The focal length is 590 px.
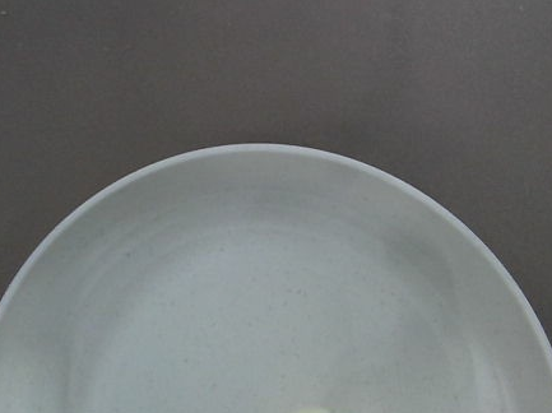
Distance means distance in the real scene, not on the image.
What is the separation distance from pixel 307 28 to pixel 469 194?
8.9 cm

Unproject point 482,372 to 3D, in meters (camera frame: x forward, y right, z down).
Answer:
(0.209, 0.070, 0.057)

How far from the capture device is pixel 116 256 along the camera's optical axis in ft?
0.70

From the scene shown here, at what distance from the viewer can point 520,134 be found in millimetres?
225

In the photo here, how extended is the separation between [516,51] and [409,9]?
0.143 ft

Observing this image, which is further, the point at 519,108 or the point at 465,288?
the point at 519,108

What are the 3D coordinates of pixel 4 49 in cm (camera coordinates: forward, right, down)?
(23.7, -11.3, -6.6)

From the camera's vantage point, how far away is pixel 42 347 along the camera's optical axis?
0.21 metres

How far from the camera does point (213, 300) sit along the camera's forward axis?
21.9cm

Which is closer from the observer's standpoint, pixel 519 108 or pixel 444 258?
pixel 444 258

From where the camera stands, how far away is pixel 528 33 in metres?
0.23

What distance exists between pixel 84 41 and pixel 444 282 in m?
0.17

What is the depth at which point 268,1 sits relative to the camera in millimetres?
234

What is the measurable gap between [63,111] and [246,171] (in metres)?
0.08

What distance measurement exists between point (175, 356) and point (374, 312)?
0.243ft

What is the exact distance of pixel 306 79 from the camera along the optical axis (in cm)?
23.0

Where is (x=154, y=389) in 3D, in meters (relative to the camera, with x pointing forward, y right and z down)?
(0.217, -0.044, 0.067)

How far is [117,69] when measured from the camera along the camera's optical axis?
234mm

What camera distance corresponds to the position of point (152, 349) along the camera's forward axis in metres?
0.22

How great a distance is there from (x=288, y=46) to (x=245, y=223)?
7.3 cm

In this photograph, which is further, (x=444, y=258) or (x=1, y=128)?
(x=1, y=128)
